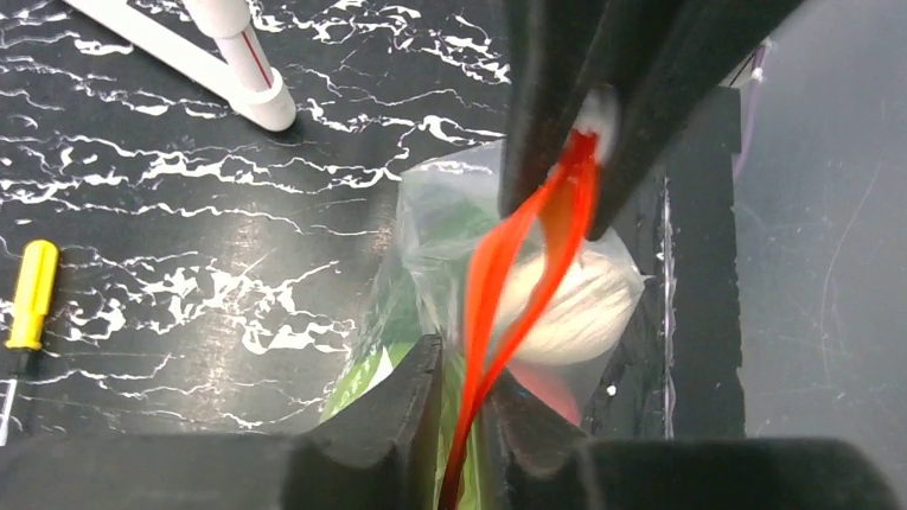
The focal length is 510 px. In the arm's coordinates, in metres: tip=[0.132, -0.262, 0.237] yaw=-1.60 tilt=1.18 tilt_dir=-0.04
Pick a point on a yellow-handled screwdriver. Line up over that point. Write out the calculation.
Yellow-handled screwdriver: pixel (37, 273)
Spot straight below the gripper: (450, 408)
Offset right in the picture ≈ -0.306 m
Offset up in the picture ≈ 0.095 m
Picture right, in the arm's axes = (cos(yaw), sin(yaw)) = (cos(-1.60), sin(-1.60)) = (-0.029, -1.000)
Picture up, in the arm's axes = (-sin(yaw), cos(yaw)) = (1.000, -0.029)
Move = offset right × picture right + offset up × picture up = -0.306 × (-0.029, -1.000) + 0.095 × (1.000, -0.029) = (0.104, 0.303) m
New position = tip + move = (0.132, -0.262) + (0.104, 0.303) = (0.236, 0.041) m
Distance to move = √(0.104² + 0.303²) = 0.320 m
Lined up to begin with (within 0.02 m)? 0.320 ≥ 0.02, so no
